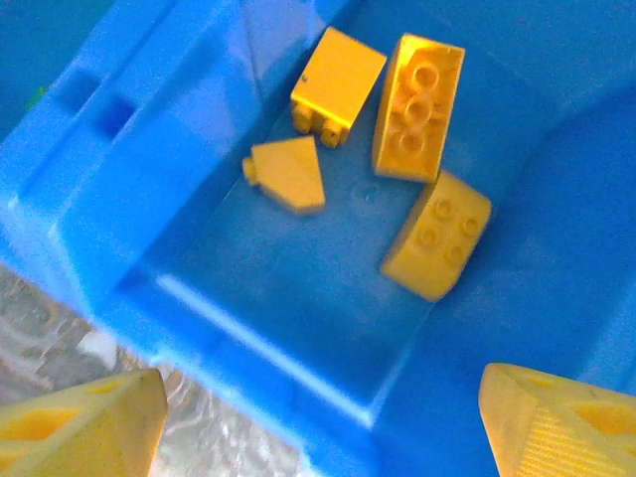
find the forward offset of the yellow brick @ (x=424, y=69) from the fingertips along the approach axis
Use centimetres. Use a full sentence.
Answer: The forward distance from the fingertips along the tool axis to the yellow brick @ (x=424, y=69) is 12.6 cm.
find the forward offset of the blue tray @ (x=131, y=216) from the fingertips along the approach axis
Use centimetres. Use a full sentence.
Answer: The forward distance from the fingertips along the tool axis to the blue tray @ (x=131, y=216) is 4.7 cm.
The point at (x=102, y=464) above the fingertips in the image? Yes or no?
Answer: No.
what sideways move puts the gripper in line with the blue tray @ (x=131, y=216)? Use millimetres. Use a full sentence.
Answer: The off-center distance of the blue tray @ (x=131, y=216) from the gripper centerline is 62 mm to the left.
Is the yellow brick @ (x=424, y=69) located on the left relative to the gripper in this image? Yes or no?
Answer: No.
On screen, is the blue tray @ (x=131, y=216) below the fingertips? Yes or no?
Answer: No.
